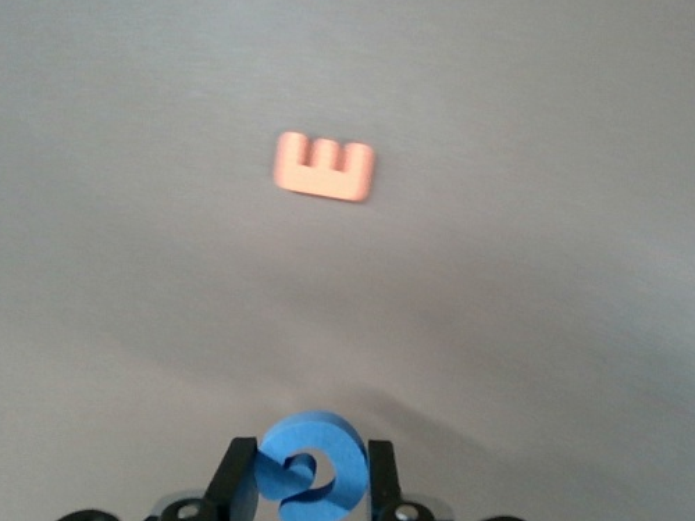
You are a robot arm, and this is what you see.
Need depth of the blue letter @ (309, 468) from the camera. around 148 mm
How much more remote from the camera is pixel (39, 318) than pixel (389, 518)? around 107 mm
Work out how far pixel (413, 416) is from the camera's viewpoint. around 209 mm
does pixel (352, 360) sit further than 80 mm away from the lens yep
Report the depth value at pixel (670, 381). around 196 mm
